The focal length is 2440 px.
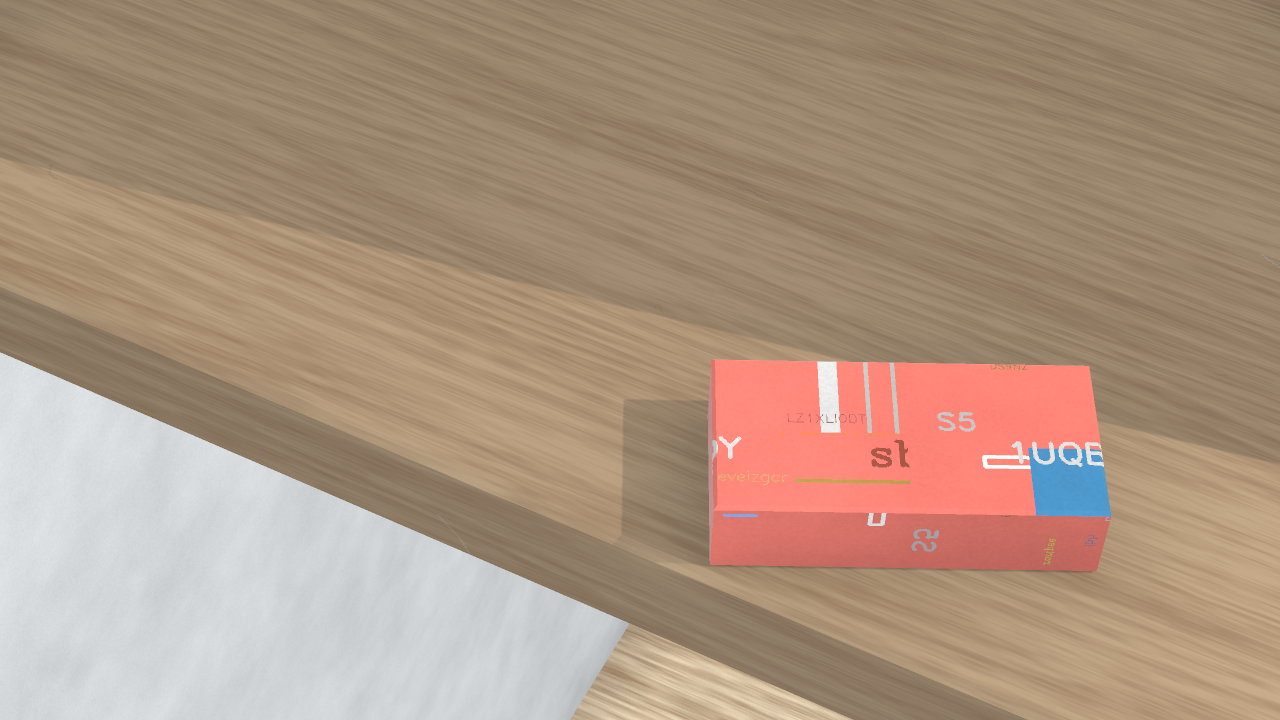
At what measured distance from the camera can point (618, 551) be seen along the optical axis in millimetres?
513

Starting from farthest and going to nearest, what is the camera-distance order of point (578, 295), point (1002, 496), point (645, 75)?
point (645, 75) > point (578, 295) > point (1002, 496)

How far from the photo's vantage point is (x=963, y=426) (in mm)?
506

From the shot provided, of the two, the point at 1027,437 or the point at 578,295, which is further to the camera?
the point at 578,295

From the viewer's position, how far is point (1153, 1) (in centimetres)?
62.5

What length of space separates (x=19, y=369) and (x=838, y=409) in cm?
31.0

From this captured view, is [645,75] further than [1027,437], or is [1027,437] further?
[645,75]

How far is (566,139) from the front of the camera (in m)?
0.588

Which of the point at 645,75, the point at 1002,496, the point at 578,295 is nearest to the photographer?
the point at 1002,496

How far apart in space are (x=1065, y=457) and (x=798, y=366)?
59 mm

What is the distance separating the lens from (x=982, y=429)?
505 mm

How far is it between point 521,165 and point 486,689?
71.4 cm

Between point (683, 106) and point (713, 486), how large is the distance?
0.134 meters

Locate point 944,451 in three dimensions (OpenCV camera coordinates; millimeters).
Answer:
(63, 19, 501)

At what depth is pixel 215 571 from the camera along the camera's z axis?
901mm

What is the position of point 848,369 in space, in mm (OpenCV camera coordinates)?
(44, 2, 515)

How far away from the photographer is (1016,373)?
0.515 m

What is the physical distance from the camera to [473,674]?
48.48 inches

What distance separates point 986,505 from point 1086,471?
23mm

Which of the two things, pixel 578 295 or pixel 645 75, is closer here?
pixel 578 295

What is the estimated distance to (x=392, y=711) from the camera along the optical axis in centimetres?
113.9

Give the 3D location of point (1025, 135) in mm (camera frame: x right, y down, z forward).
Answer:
(93, -54, 592)

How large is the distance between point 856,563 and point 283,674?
536mm
